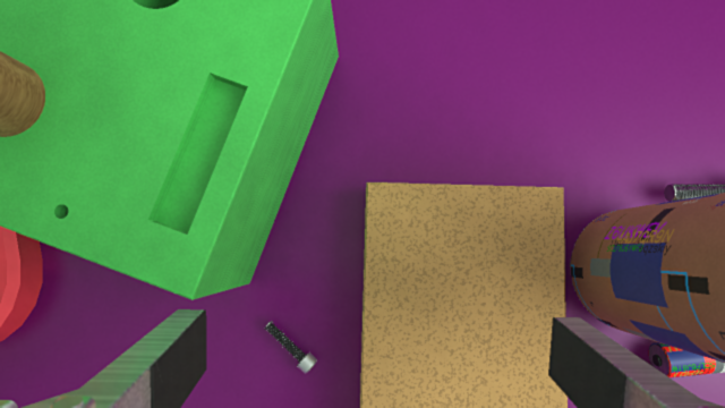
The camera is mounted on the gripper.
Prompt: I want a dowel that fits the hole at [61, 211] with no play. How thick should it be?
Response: about 0.4 cm

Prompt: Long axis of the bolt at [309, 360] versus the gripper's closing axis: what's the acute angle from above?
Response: about 42 deg

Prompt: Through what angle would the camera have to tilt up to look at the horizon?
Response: about 84 deg

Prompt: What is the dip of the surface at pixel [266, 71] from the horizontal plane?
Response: about 0 deg

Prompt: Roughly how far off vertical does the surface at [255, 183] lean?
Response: about 0 deg

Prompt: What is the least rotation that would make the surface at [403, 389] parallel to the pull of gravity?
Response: about 90 deg

